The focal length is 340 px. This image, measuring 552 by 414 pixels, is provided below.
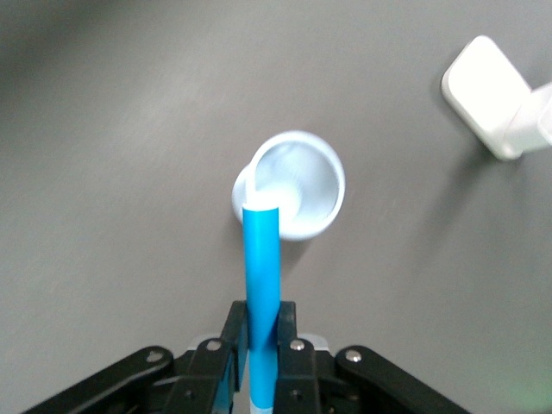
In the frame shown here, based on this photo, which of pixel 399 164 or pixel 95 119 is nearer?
pixel 95 119

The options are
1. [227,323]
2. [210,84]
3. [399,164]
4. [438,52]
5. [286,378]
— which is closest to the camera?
[286,378]

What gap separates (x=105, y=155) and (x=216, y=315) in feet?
0.651

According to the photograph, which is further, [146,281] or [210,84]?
[210,84]

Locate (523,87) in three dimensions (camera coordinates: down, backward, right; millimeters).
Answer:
(-184, -504, 373)

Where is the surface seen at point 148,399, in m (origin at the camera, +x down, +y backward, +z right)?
(0.062, -0.107, -0.042)

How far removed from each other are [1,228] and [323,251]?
1.057 feet

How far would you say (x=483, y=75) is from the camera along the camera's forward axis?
1.580ft

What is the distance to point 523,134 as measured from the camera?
18.05 inches

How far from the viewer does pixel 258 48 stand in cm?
39.2

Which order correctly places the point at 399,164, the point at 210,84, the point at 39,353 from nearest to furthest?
the point at 39,353, the point at 210,84, the point at 399,164

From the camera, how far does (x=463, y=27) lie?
499mm

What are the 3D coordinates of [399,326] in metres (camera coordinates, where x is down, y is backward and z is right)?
(0.150, -0.421, 0.154)

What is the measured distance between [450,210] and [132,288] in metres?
0.414

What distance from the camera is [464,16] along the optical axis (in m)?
0.501

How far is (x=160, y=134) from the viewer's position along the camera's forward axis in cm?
35.0

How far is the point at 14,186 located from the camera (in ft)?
1.003

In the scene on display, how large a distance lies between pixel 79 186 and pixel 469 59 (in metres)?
0.530

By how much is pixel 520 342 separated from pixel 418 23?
48.5 cm

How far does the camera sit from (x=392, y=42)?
1.492 ft

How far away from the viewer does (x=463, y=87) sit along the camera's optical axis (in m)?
0.469

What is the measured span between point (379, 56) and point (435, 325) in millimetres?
367

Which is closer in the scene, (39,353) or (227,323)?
(227,323)
